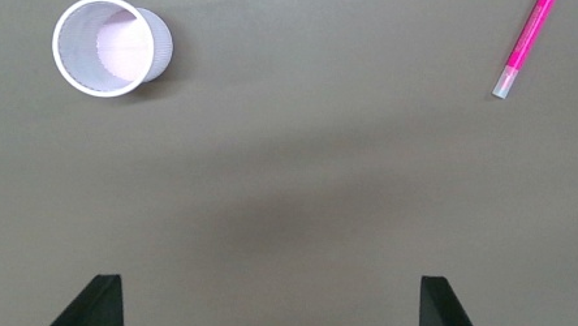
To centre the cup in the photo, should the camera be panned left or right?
left
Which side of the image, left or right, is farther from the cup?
right
